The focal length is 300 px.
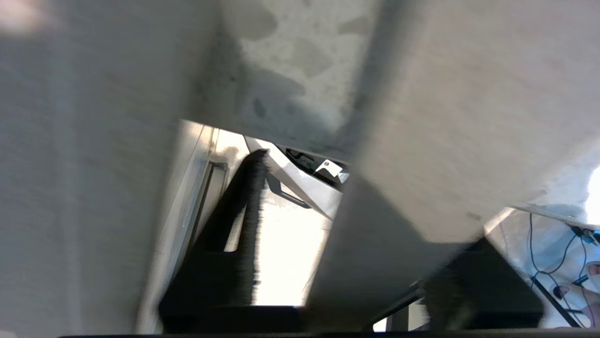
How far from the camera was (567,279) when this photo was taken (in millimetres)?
1378

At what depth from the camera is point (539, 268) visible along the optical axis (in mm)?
1444

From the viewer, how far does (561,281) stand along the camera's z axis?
4.517 ft
